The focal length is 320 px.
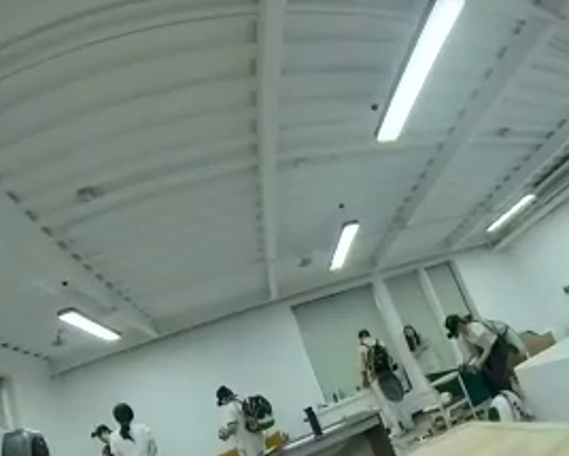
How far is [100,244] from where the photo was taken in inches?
118.77

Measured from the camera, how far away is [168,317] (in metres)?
4.66

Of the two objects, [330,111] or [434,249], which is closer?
[330,111]

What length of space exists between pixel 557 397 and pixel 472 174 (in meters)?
3.10

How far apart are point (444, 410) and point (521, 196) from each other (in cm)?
348.2

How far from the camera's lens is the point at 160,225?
3.12 meters

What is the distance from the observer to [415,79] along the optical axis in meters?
1.99

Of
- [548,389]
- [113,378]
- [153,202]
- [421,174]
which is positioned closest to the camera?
[548,389]

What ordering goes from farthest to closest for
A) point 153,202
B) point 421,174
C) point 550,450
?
point 421,174
point 153,202
point 550,450

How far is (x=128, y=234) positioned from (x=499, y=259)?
4.91 meters

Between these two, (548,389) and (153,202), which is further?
(153,202)

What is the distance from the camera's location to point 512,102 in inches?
108.62

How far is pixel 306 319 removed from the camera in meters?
4.58

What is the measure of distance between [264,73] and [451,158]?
85.44 inches

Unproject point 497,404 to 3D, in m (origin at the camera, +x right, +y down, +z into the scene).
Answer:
(1.532, 1.239, 1.740)

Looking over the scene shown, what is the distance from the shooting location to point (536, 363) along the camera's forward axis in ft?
5.37

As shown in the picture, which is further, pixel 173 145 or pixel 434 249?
pixel 434 249

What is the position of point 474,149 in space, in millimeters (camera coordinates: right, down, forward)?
(2082, -1023, 3368)

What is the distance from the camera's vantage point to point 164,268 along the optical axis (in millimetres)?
3754

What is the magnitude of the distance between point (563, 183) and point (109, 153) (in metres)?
5.30

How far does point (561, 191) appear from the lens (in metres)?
3.73

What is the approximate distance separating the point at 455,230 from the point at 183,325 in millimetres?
4264

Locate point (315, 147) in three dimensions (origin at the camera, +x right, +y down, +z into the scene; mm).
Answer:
(245, -692, 2866)
